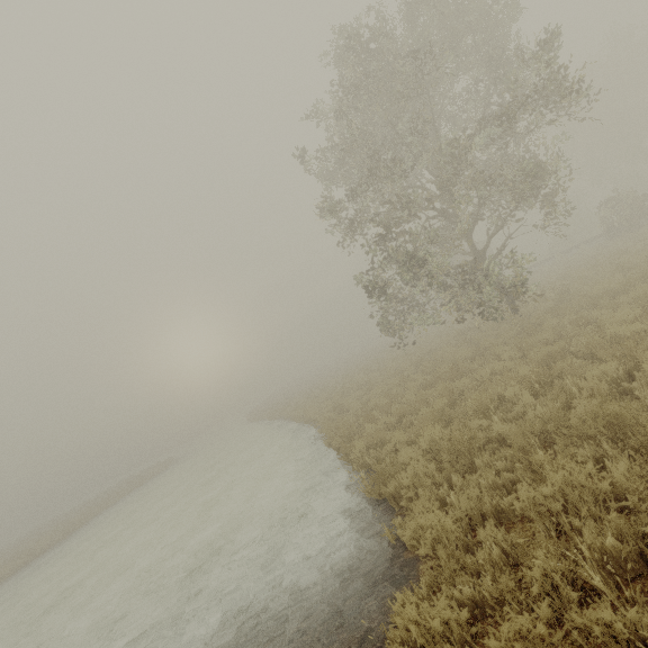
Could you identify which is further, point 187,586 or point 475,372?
point 475,372

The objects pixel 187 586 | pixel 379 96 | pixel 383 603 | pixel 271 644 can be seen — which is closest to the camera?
pixel 383 603

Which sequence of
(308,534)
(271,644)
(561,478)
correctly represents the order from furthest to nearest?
(308,534) > (271,644) > (561,478)

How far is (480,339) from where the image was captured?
48.1 ft

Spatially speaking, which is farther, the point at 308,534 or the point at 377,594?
the point at 308,534

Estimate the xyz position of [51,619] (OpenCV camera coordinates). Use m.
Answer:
(-8.16, 8.85, 11.02)

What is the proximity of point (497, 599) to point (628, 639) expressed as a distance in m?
1.13

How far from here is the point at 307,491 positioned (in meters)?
10.1

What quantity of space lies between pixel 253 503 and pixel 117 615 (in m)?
4.19

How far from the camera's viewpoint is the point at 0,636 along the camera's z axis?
11.9m

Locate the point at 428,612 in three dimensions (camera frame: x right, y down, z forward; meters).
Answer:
(0.97, 2.69, 3.35)

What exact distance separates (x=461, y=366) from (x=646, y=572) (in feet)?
28.3

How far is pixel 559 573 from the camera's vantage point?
3081 mm

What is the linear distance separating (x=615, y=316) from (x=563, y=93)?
6.61 m

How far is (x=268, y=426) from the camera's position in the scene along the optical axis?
91.4ft

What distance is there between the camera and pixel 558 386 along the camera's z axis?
7097 mm

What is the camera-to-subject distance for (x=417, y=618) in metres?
3.20

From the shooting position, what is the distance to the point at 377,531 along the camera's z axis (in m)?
6.07

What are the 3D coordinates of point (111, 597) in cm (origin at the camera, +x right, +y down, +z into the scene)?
(-585, 758, 1013)

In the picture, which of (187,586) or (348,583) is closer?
(348,583)

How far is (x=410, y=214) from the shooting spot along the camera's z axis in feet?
42.0

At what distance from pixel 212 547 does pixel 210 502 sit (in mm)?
5581
